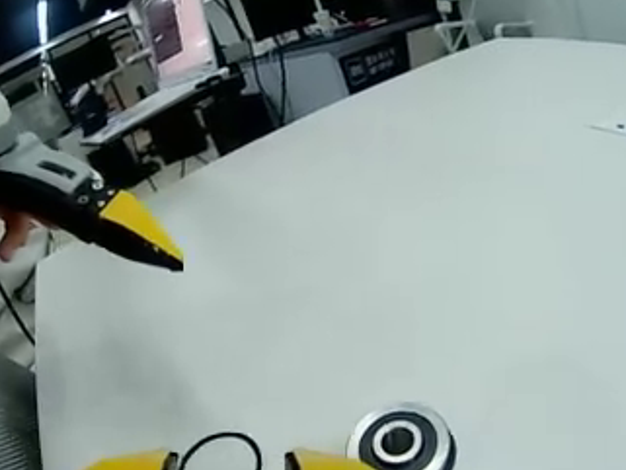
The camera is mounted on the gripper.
Measure how far pixel (114, 375) and pixel (174, 30) are from each other. (Unit: cm) 73.0 cm
Measure how far pixel (18, 65) and pixel (414, 16) are from each other. (Unit: cm) 414.6 cm
Measure how far pixel (474, 463) and pixel (22, 38) are from each other. (Unit: cm) 519.7 cm
Which is nearer to the camera, would you say: pixel (474, 463) or pixel (414, 16)? Pixel (474, 463)
Which is closer to the camera if you compare pixel (114, 375) and pixel (22, 38)? Pixel (114, 375)
Quick one: how much further out is pixel (18, 65) than pixel (545, 287) (cm)? 328.5 cm
If I'm looking through this camera, how far away is pixel (174, 30) (cm)? 73.9 cm
